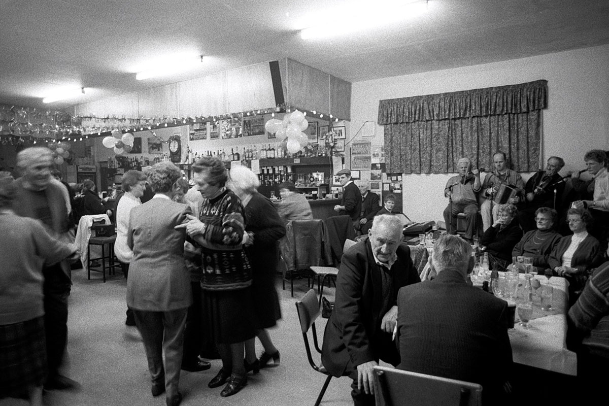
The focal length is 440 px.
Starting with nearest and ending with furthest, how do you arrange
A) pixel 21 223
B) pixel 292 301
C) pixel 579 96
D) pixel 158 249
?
pixel 21 223 < pixel 158 249 < pixel 292 301 < pixel 579 96

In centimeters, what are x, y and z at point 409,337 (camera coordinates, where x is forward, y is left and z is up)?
(180, -43, -55)

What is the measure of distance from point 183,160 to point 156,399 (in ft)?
28.9

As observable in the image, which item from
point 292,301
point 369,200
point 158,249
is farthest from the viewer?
point 369,200

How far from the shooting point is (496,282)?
286cm

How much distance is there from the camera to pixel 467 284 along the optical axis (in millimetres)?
1792

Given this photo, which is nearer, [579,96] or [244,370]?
[244,370]

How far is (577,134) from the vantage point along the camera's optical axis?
7.04 m

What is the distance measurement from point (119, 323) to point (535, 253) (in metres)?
4.63

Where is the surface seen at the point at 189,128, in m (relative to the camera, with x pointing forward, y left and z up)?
(11.41, 3.02, 1.94)

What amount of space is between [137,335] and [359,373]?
309 cm

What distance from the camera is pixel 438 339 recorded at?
5.65ft

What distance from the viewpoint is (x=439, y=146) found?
821cm

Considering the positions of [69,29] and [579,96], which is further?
[579,96]

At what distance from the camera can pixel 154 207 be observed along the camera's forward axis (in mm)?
2854

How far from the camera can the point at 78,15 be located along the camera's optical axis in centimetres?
530

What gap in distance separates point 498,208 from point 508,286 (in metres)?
3.86

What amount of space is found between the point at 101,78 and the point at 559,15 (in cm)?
773

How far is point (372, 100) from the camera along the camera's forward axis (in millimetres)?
8883

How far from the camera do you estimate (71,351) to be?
4.02m

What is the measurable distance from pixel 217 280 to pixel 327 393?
3.81 ft

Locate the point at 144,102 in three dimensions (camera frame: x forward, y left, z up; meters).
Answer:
(9.62, 3.51, 2.22)

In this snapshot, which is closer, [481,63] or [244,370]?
[244,370]
